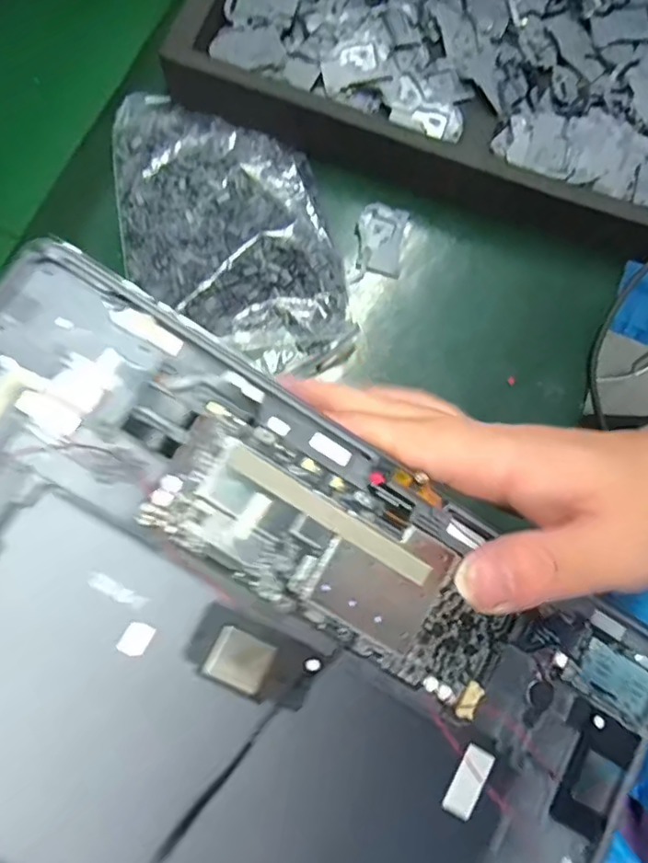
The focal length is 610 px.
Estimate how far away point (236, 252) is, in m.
0.39
